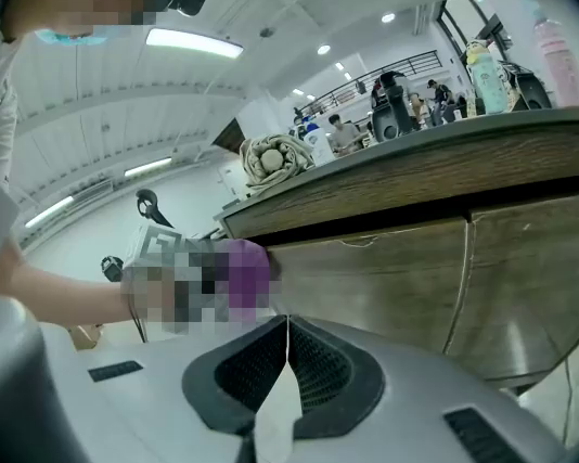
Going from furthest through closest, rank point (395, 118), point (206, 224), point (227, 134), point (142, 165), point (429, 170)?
point (206, 224)
point (227, 134)
point (142, 165)
point (395, 118)
point (429, 170)

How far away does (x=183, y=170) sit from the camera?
4.222 metres

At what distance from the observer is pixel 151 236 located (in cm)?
18.3

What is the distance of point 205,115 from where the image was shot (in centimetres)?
288.1

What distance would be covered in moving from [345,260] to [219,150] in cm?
549.6

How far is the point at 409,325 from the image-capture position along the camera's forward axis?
21.3cm

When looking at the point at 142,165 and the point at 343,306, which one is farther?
the point at 142,165

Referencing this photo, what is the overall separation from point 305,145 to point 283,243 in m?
0.156

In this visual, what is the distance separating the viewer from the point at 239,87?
2.512m

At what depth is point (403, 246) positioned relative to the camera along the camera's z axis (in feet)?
0.553

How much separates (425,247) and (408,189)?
7.4 centimetres

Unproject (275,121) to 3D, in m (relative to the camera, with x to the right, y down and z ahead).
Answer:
(-0.243, -1.995, 2.665)

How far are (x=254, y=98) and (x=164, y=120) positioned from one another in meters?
1.756

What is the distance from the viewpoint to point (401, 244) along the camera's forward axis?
16.9cm

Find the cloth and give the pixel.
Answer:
(248, 274)

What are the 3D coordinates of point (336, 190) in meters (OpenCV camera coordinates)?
(0.053, -0.046, 0.177)

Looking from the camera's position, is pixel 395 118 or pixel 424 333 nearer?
pixel 424 333

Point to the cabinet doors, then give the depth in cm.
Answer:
(427,274), 16.5 cm

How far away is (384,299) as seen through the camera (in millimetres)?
217
